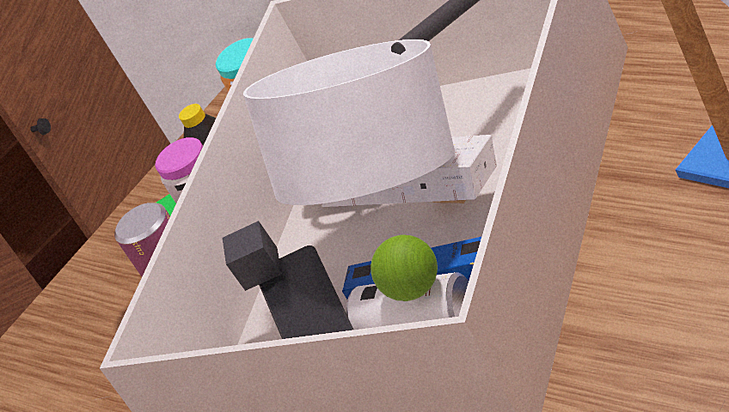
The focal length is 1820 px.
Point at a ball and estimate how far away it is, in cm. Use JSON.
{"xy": [404, 268], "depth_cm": 178.6}
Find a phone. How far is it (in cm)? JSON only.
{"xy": [304, 297], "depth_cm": 189.5}
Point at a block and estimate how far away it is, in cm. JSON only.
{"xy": [251, 256], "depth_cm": 189.8}
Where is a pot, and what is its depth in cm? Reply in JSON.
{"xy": [355, 118], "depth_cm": 178.8}
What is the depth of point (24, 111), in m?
2.926
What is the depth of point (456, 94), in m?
2.193
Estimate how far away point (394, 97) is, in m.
1.798
